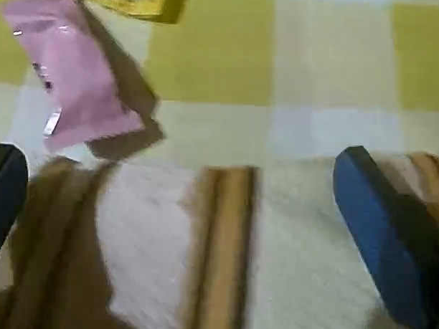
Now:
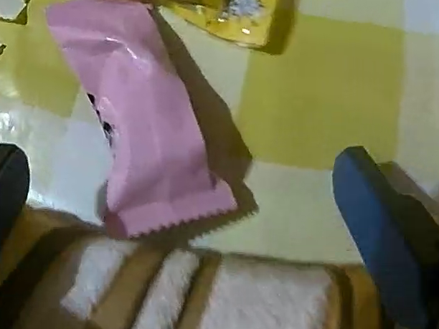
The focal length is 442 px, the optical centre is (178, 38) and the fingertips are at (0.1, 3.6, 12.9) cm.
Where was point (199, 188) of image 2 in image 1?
[114, 115]
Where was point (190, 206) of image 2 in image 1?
[107, 128]
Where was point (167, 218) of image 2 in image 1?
[89, 136]
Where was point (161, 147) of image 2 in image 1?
[83, 87]
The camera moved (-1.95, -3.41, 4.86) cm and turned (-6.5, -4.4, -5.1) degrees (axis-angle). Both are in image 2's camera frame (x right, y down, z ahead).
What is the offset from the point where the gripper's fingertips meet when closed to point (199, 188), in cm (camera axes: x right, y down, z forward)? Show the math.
Same point in image 1: (114, 115)
Lens distortion: small
With the camera's turn undone = (114, 115) rotated by (6.5, 4.4, 5.1) degrees = (145, 59)
Disparity in y = 59 - 188 = -129 px
Pixels from centre = 59 - 38 = 21 px
Depth = (focal length * move down - pixels from centre * move ahead) / disparity = (442 * (-3.41) - 21 * 4.86) / (-129) = (-1507.22 - 102.06) / (-129) = -1609.28 / (-129) = 12.5 cm
Right of the camera: about 0.6 cm
Down from the camera: about 4.4 cm
Offset = (right, down, depth) - fingertips = (0.6, 4.4, 12.5) - (0.1, 3.6, 12.9) = (0.5, 0.8, -0.4) cm
Between the fingers? yes
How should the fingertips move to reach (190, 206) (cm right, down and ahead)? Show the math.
Same point in image 1: (107, 128)
Lens distortion: small
With the camera's turn undone = (107, 128) rotated by (6.5, 4.4, 5.1) degrees = (137, 71)
Disparity in y = 71 - 206 = -135 px
Pixels from centre = 71 - 38 = 33 px
Depth = (focal length * move down - pixels from centre * move ahead) / disparity = (442 * (-3.41) - 33 * 4.86) / (-135) = (-1507.22 - 160.38) / (-135) = -1667.6 / (-135) = 12.4 cm
Right of the camera: about 0.4 cm
Down from the camera: about 5.0 cm
Offset = (right, down, depth) - fingertips = (0.4, 5.0, 12.4) - (0.1, 3.6, 12.9) = (0.3, 1.4, -0.5) cm
Between the fingers? maybe
